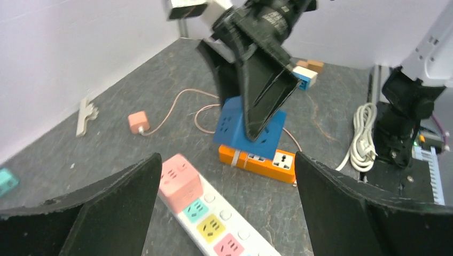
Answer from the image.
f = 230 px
If the column index for the orange power strip were accidentally copied from the pink charger, would it be too small or too large, with columns numbered left to right?
=> too small
If the robot grabbed the pink charger when it meant to grab the orange power strip, did it err to the left or right?
=> left
